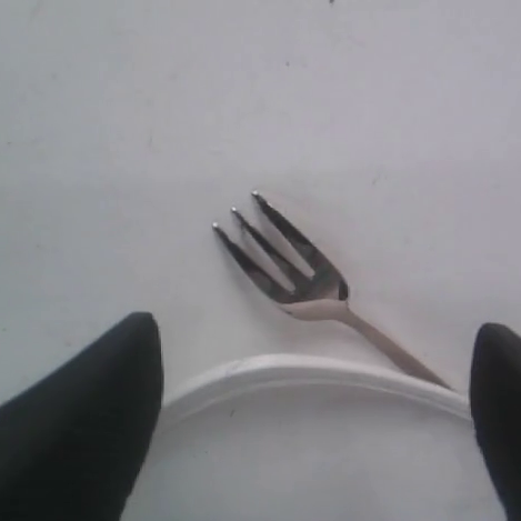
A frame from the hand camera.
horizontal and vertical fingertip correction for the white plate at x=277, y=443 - Left by 1 inch; down by 3 inches
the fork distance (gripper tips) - 3 inches
